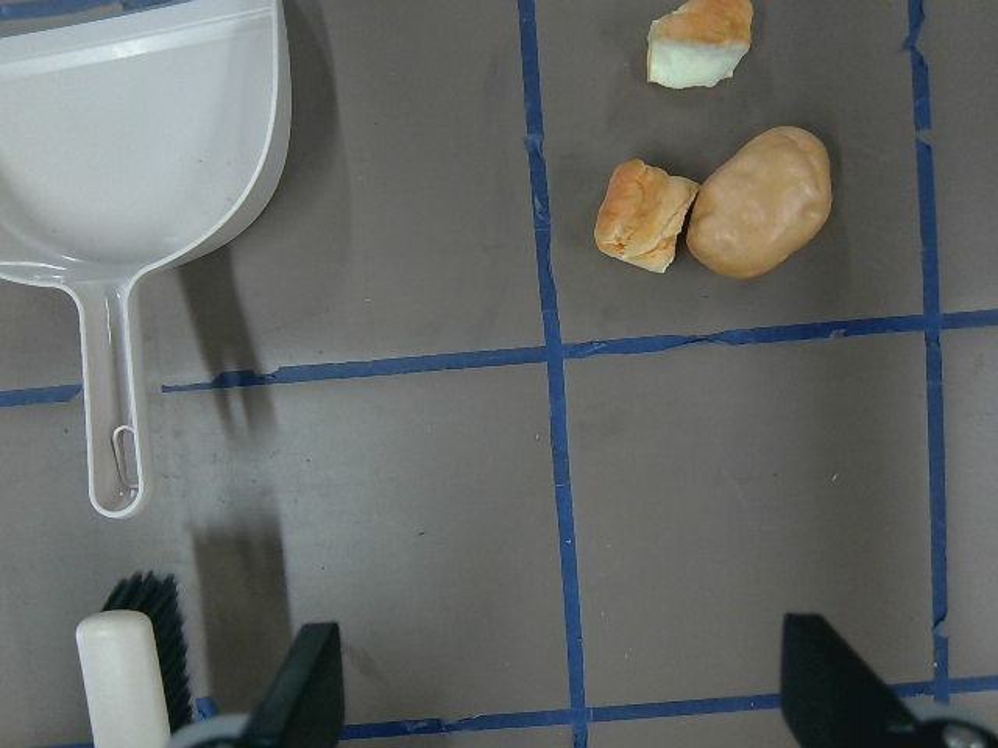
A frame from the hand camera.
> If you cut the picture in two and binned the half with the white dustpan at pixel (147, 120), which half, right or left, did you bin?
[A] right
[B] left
B
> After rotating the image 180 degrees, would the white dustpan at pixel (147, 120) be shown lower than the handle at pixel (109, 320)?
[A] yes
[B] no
A
